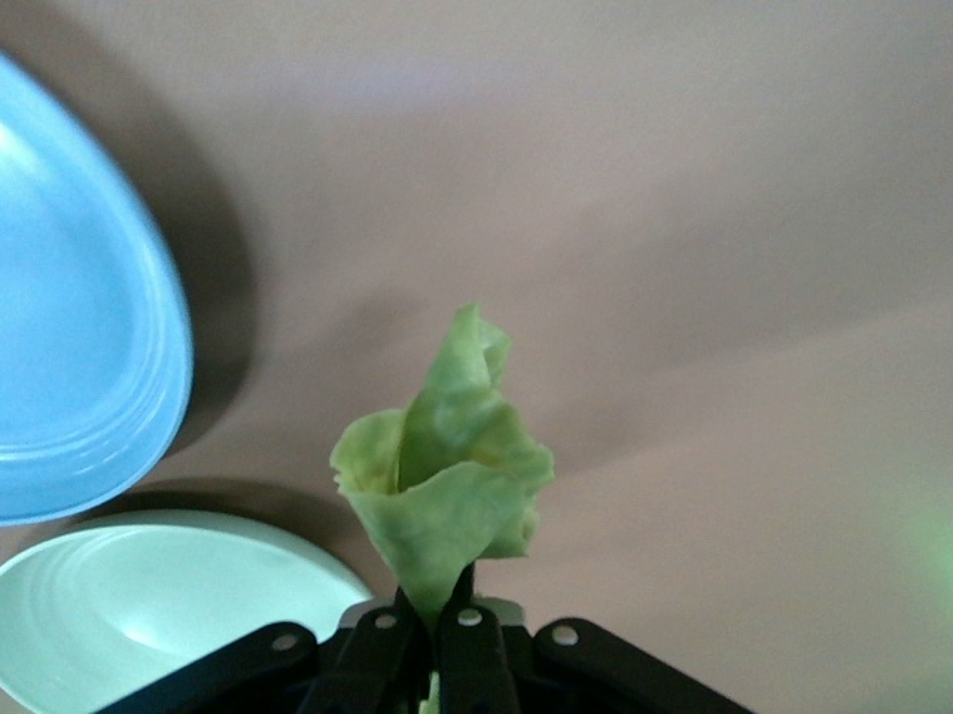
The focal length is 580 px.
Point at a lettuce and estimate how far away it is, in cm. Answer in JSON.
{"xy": [444, 484], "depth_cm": 12.9}
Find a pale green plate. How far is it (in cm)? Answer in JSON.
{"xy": [134, 610], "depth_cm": 29.0}
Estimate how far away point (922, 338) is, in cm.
23.9
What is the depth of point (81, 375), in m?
0.213
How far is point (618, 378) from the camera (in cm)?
24.1
